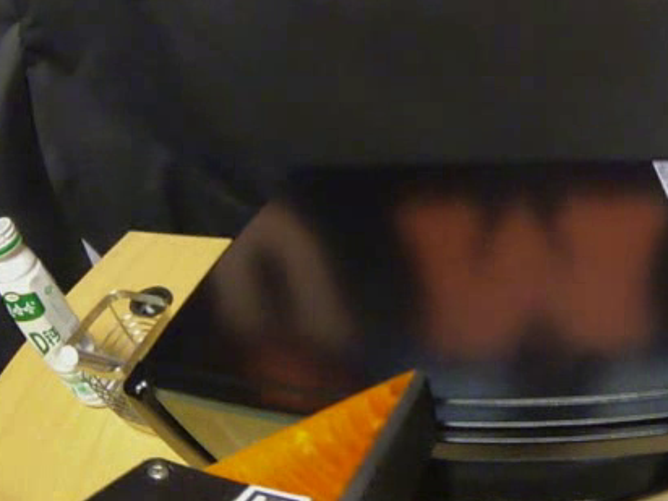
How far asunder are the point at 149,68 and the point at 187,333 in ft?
1.95

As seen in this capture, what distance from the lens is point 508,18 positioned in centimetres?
47.3

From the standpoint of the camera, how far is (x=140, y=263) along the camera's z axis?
62.4 cm

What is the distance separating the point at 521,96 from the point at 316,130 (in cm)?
25.0

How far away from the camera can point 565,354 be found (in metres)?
0.16

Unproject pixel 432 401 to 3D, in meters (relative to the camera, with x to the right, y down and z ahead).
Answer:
(0.026, 0.052, 0.153)

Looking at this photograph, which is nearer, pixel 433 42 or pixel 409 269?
pixel 409 269

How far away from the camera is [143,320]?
0.52 metres

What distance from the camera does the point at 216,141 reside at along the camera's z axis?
70.9 centimetres

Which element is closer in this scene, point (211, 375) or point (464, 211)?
point (211, 375)

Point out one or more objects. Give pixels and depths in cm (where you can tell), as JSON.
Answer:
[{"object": "oven handle", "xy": [560, 483]}, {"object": "bottle", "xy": [26, 297]}, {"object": "toaster oven", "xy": [513, 289], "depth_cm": 19.9}]

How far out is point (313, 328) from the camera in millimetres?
207

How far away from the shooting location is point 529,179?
274mm

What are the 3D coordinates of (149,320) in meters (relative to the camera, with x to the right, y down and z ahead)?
(-0.195, 0.085, 0.520)

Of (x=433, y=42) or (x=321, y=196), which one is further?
(x=433, y=42)

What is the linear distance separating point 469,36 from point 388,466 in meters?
0.51

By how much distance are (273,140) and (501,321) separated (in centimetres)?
53.7

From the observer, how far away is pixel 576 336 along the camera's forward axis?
0.551 feet
